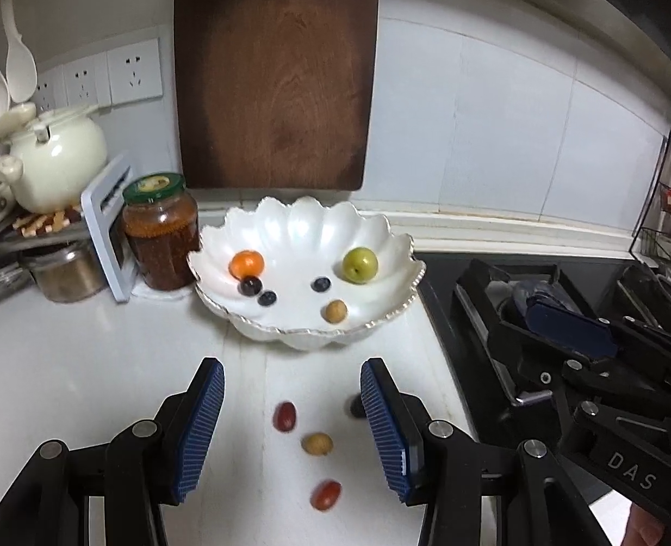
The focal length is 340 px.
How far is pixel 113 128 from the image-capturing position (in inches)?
15.73

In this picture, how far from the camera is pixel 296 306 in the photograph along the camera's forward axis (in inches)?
16.18

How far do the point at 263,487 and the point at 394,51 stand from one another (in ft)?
1.79

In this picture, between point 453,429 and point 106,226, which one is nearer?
point 453,429

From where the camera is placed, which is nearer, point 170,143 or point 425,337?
point 425,337

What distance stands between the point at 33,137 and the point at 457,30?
0.59 m

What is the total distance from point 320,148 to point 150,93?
10.43 inches

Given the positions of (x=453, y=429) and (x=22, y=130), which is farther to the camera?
(x=22, y=130)

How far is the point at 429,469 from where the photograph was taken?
71mm

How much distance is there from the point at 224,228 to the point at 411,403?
16.16 inches

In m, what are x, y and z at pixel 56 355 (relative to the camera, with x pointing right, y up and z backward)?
(-0.346, -0.104, -0.303)

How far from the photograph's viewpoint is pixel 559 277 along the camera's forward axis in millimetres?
453

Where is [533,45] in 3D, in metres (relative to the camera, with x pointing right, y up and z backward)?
(0.350, 0.377, -0.392)

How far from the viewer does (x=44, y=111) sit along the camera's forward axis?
33.9cm

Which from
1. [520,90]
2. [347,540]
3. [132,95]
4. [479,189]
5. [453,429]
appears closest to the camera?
[453,429]

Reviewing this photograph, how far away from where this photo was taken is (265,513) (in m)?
0.22

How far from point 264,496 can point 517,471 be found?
0.792 feet

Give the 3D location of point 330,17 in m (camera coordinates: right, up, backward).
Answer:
(0.006, 0.329, -0.340)

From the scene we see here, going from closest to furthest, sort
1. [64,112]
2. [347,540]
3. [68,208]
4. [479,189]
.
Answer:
[347,540]
[64,112]
[68,208]
[479,189]

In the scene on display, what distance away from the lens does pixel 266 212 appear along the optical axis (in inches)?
19.51

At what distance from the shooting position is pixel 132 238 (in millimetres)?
356

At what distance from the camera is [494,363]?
1.172ft

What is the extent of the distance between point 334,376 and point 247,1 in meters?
0.47
